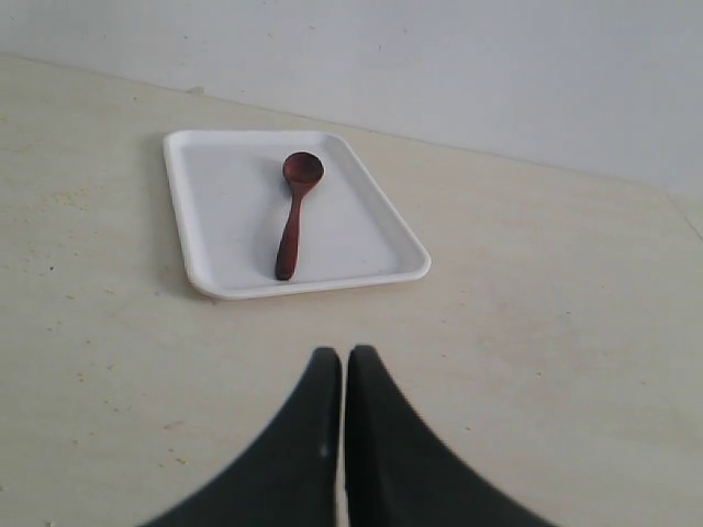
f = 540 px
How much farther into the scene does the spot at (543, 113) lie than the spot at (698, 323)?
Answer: 0.170 metres
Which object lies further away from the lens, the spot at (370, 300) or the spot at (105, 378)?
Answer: The spot at (370, 300)
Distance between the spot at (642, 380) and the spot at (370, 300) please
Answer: 0.203 metres
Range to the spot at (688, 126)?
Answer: 0.620 metres
